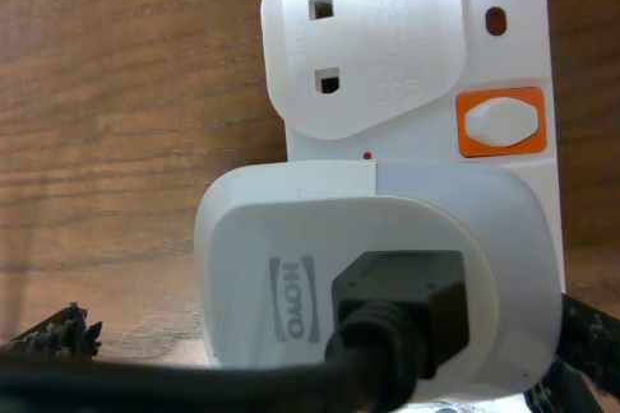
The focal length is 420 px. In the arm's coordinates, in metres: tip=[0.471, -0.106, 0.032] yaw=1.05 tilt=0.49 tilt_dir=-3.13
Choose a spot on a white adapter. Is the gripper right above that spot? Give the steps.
White adapter: pixel (292, 219)
Spot straight below the gripper: (281, 333)
Offset right in the picture ≈ 0.006 m
Offset up in the picture ≈ 0.028 m
Picture right, in the arm's axes = (cos(yaw), sin(yaw)) = (cos(1.05), sin(1.05)) = (0.498, 0.867)
Picture up, in the arm's axes = (-sin(yaw), cos(yaw)) = (-0.867, 0.498)
Move = offset right × picture right + offset up × picture up = 0.006 × (0.498, 0.867) + 0.028 × (-0.867, 0.498) = (-0.021, 0.019) m
Goal = tip + move = (0.471, -0.106) + (-0.021, 0.019) = (0.450, -0.087) m
Length of the move = √((-0.021)² + 0.019²) = 0.028 m
Lined up (within 0.02 m)? 0.028 ≥ 0.02, so no
